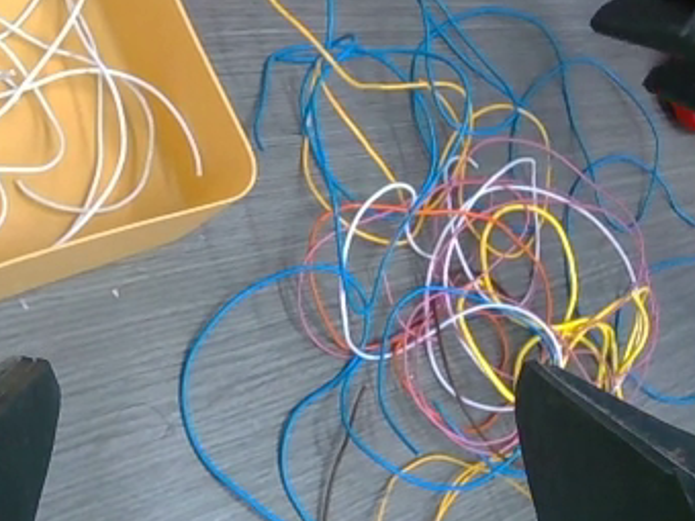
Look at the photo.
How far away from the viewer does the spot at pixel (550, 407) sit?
~5.2 inches
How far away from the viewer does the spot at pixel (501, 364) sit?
~16.0 inches
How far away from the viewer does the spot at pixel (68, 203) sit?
~11.8 inches
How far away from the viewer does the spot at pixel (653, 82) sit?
~18.7 inches
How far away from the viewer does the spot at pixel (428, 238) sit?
~15.8 inches
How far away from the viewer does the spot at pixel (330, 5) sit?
~15.9 inches
